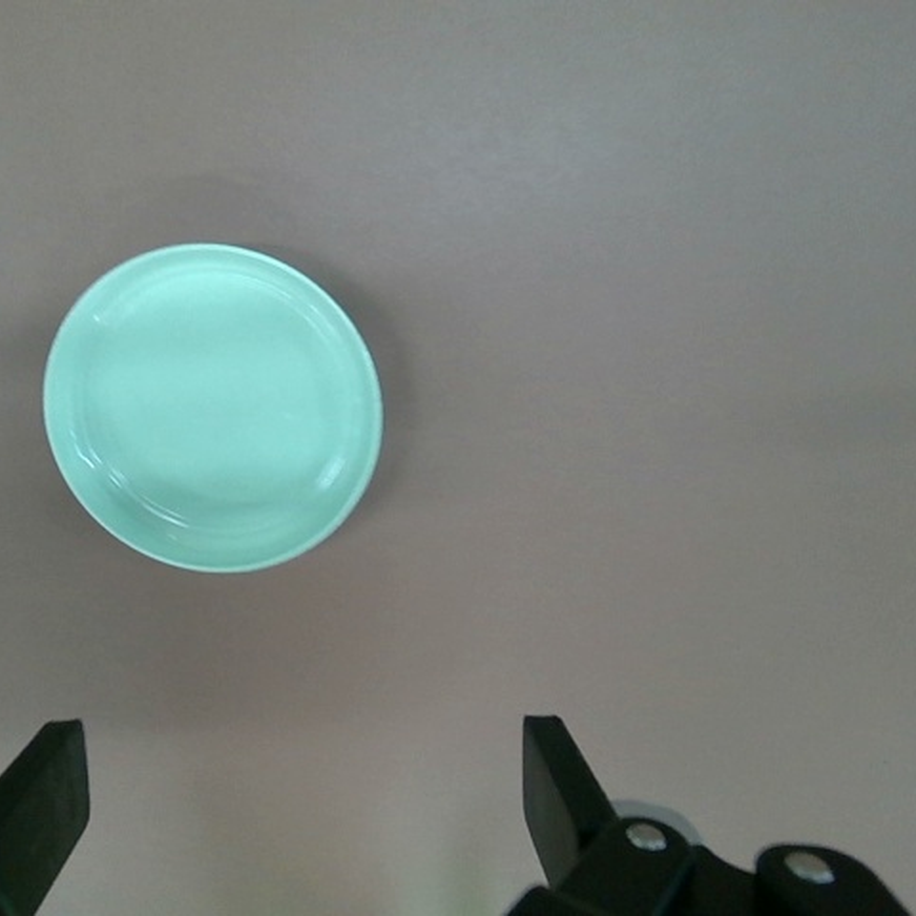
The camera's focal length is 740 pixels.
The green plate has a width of 198 millimetres.
